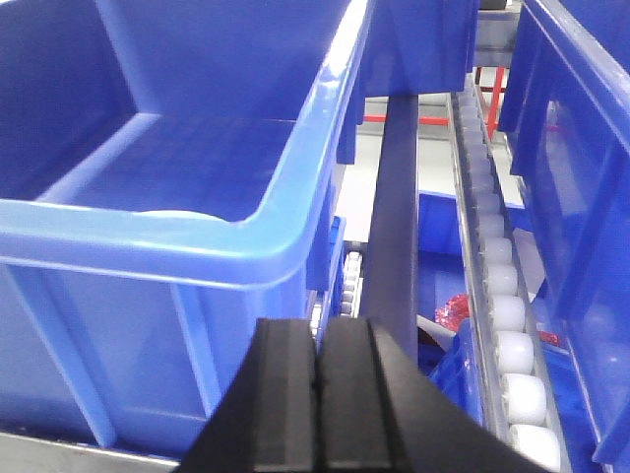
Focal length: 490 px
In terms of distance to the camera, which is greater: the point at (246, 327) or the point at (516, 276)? The point at (516, 276)
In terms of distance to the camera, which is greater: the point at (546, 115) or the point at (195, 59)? The point at (195, 59)
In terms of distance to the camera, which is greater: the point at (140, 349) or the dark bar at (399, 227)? The dark bar at (399, 227)
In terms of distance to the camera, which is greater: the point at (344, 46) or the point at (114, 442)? The point at (344, 46)
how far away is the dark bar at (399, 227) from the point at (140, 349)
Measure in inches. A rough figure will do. Approx. 9 inches
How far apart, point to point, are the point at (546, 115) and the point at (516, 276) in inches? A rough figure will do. Approx. 5 inches
